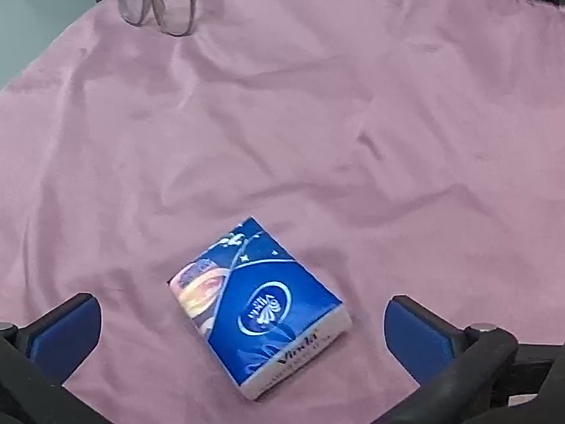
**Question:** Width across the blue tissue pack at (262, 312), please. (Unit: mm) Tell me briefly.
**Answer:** The blue tissue pack at (262, 312) has a width of 51 mm.

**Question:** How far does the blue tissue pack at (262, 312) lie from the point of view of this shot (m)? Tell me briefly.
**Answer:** Measured from the camera, the blue tissue pack at (262, 312) is 0.19 m away.

